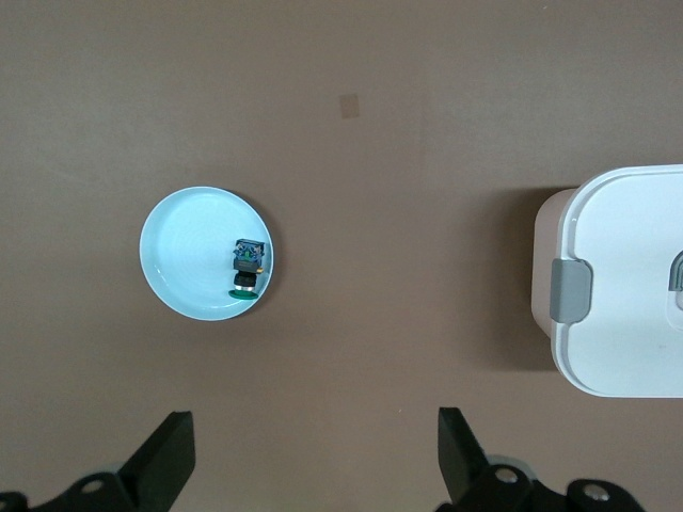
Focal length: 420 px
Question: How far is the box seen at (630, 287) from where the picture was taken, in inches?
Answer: 15.9 inches

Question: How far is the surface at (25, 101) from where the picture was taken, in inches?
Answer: 21.9 inches

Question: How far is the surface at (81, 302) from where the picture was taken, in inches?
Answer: 23.7 inches

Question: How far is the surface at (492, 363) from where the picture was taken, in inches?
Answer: 23.0 inches

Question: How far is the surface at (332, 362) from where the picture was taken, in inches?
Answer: 23.5 inches

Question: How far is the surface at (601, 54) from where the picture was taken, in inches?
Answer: 20.0 inches

